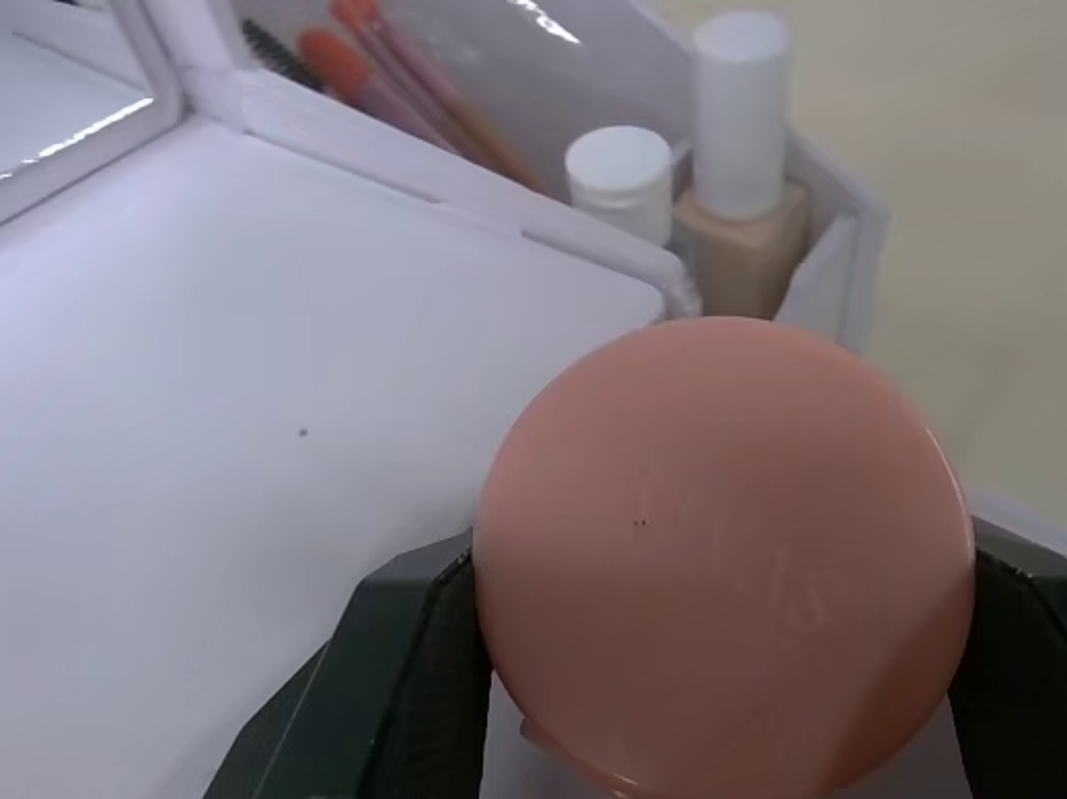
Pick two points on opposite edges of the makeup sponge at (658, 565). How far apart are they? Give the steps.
Real span ≈ 5.2 cm
Edges: (475, 565), (971, 565)
Span in pixels = 971 - 475 = 496 px
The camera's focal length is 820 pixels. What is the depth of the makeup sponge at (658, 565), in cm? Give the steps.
Distance from the camera = focal length * real span / span in pixels = 820 * 5.2 / 496 = 8.6 cm
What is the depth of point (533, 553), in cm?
8.5
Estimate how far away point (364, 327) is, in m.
0.14
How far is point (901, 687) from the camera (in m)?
0.08
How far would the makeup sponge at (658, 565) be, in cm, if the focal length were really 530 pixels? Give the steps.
Distance from the camera = focal length * real span / span in pixels = 530 * 5.2 / 496 = 5.6 cm
